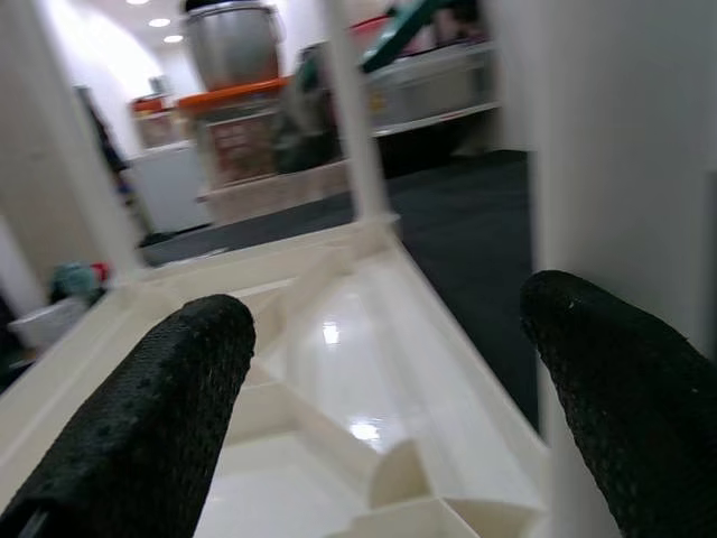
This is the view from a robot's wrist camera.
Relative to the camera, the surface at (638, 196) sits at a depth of 9.2 cm.
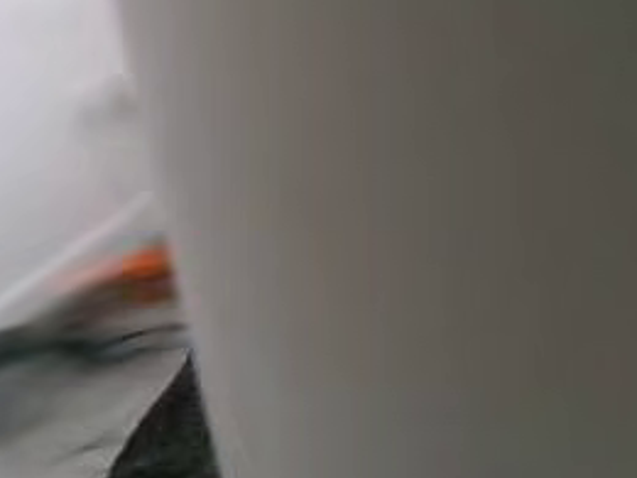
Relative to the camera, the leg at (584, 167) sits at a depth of 4.3 cm.
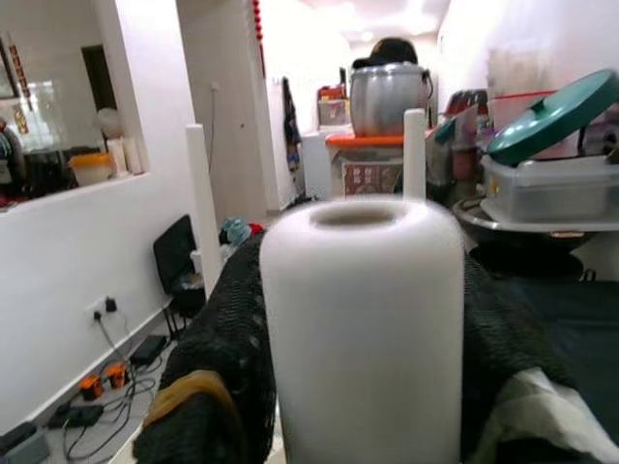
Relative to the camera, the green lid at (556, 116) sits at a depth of 86.2 cm.
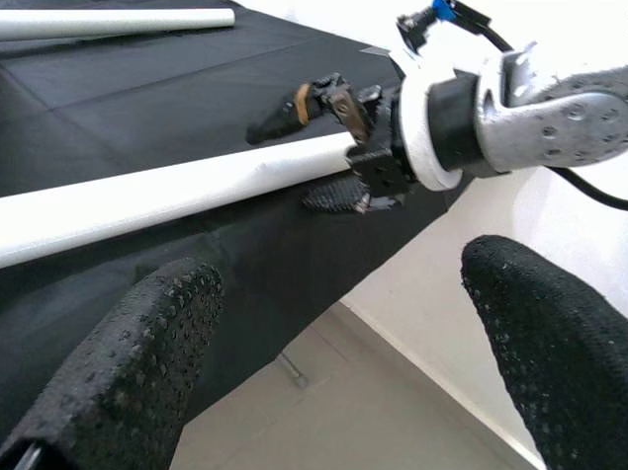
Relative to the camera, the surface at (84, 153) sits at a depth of 34.5 cm.
